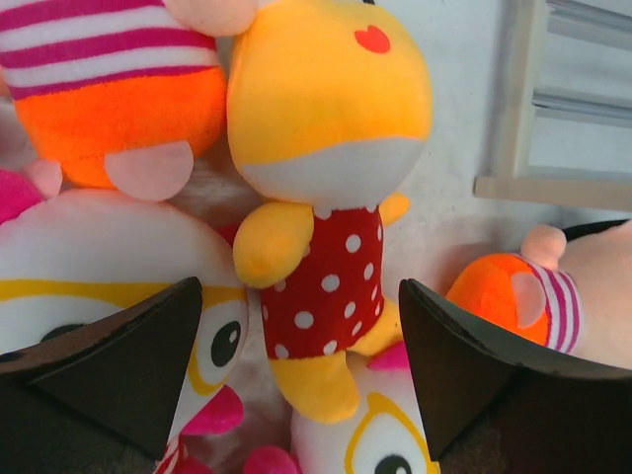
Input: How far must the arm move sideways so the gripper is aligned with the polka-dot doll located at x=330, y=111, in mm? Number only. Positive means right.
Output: 10
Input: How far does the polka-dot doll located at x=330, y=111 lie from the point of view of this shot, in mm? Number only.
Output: 136
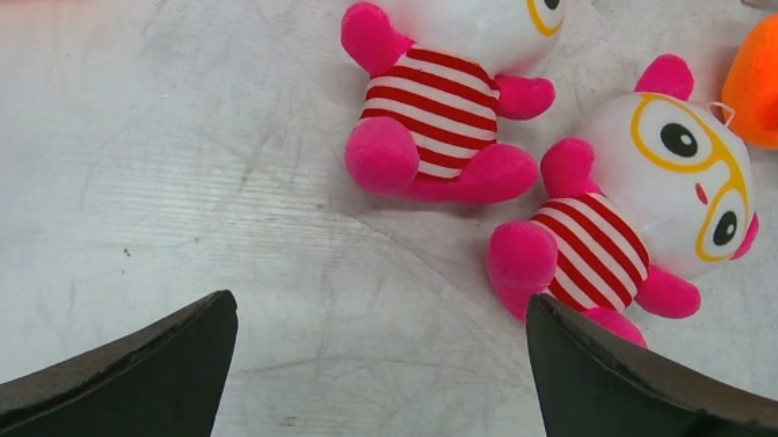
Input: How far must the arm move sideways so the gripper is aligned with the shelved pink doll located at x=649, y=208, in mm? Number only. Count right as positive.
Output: 143
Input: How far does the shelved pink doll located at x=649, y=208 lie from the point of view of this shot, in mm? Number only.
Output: 298
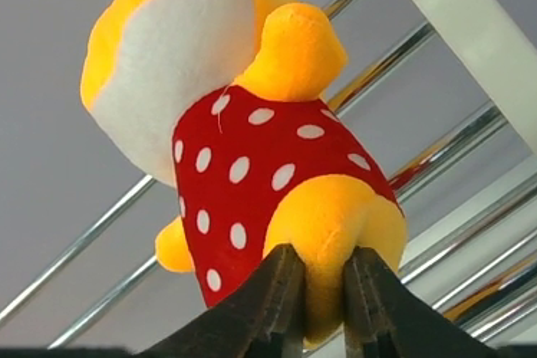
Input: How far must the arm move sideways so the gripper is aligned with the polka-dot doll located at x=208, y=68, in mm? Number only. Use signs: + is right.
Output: -38
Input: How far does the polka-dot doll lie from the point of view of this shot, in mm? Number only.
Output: 198
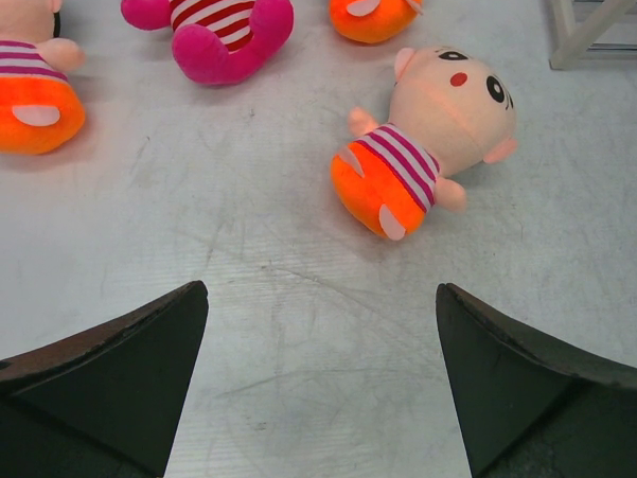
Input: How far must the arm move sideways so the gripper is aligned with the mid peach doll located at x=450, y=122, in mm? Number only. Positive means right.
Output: 88
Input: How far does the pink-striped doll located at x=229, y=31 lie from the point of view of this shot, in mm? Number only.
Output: 347
